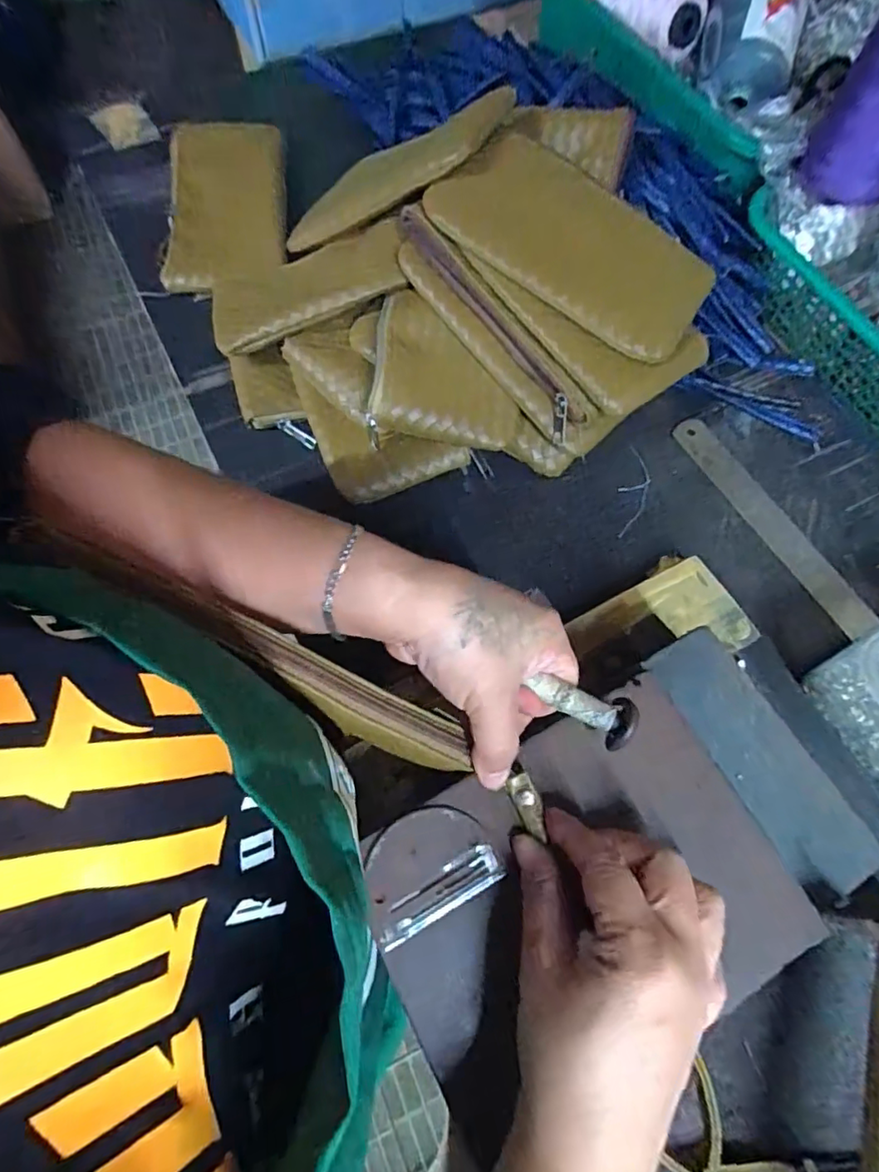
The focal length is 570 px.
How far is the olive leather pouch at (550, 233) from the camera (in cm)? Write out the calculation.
Endpoints: (457, 170), (688, 327)
Real size ≈ 20.8 cm
Apparent size = √((688 − 457)² + (327 − 170)²) = 279 px
Distance from the camera = focal length × real size ÷ apparent size = 570 × 20.8 ÷ 279 = 42.5 cm
